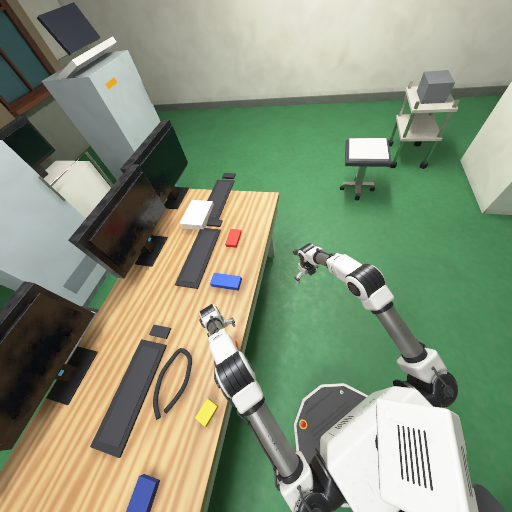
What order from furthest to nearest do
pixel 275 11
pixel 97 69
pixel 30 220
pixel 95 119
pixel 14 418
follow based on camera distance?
1. pixel 275 11
2. pixel 95 119
3. pixel 97 69
4. pixel 30 220
5. pixel 14 418

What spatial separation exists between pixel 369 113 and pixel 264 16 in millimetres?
2121

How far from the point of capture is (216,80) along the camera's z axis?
4.21m

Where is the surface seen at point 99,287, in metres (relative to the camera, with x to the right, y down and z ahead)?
(-1.684, 0.339, 2.478)

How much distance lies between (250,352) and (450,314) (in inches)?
64.61

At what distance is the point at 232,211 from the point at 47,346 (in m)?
1.30

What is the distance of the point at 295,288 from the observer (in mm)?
2163

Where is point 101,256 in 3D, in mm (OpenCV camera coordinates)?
(-823, 3, 1227)

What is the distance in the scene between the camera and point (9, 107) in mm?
3179

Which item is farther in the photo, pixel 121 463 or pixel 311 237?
pixel 311 237

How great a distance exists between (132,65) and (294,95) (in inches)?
105.47

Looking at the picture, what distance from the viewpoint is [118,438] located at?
3.385 feet

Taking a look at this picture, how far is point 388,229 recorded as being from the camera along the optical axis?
2.39 metres

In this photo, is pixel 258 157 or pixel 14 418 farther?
pixel 258 157

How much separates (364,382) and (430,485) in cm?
153.4

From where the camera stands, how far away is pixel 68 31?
214.9 centimetres

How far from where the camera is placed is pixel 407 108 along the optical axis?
363.5 cm

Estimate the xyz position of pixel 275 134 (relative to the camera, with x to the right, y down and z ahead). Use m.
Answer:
(0.316, -1.972, 3.738)

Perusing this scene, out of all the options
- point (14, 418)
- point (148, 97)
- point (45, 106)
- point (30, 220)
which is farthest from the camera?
point (45, 106)

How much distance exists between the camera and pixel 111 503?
928mm

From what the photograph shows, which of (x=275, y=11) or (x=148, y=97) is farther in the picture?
(x=275, y=11)

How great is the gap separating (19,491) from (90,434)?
0.32 metres

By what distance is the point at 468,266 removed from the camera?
6.737ft
